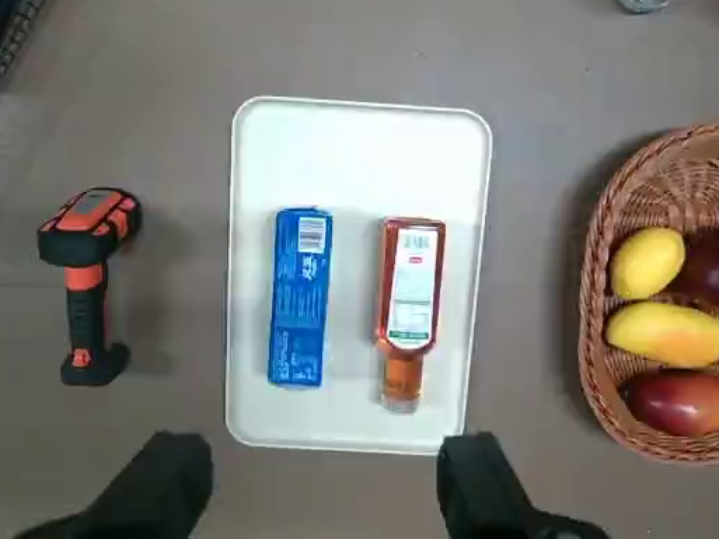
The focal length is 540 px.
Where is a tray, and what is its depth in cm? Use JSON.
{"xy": [362, 417], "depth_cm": 61.2}
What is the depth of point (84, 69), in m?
0.544
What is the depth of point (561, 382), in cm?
60.8
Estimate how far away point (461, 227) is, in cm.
57.4
